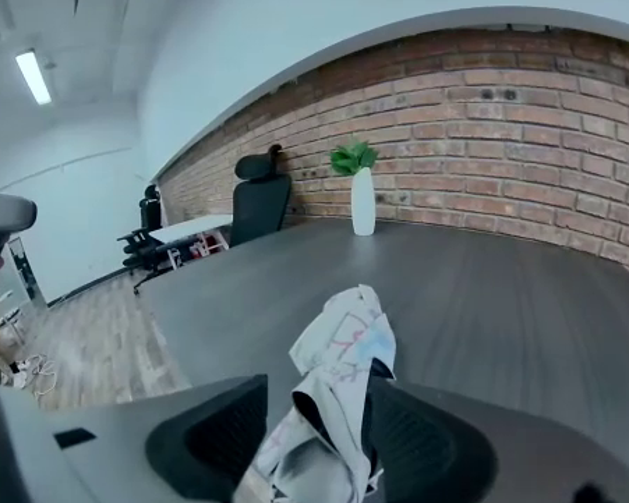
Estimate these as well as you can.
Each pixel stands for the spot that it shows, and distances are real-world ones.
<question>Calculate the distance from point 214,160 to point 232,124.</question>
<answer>0.42 meters</answer>
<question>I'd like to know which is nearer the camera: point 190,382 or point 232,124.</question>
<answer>Point 190,382</answer>
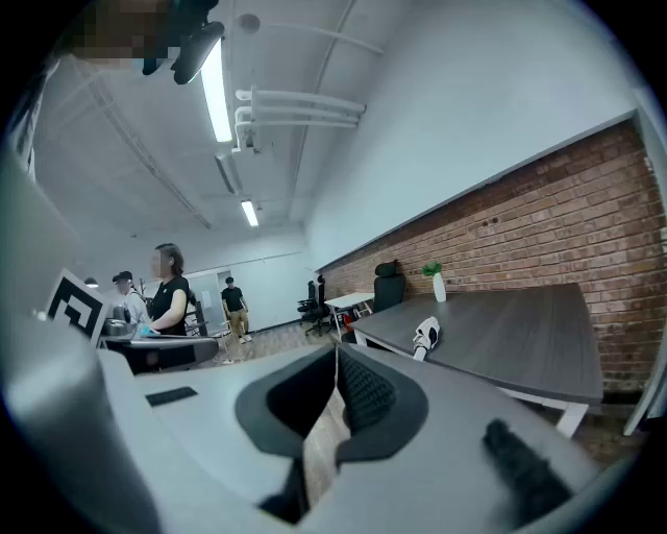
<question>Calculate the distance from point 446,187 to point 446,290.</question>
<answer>0.80 meters</answer>
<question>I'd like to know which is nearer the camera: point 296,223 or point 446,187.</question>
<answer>Point 446,187</answer>
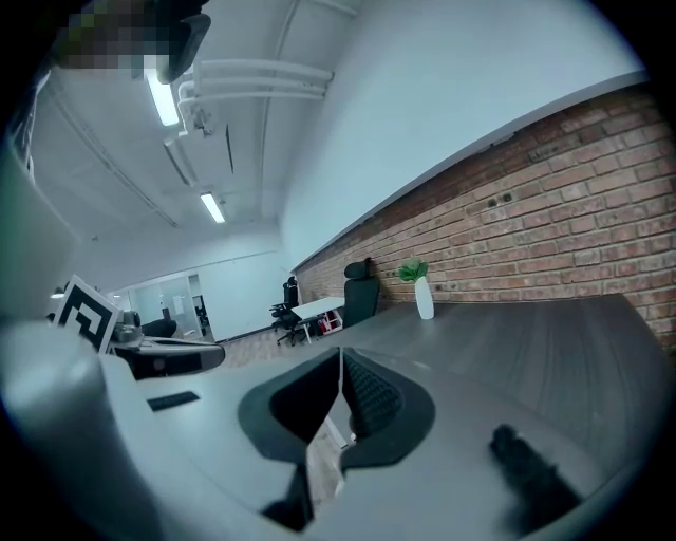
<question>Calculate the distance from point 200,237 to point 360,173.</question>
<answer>4.72 meters</answer>
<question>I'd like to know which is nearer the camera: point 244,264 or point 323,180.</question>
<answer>Point 323,180</answer>
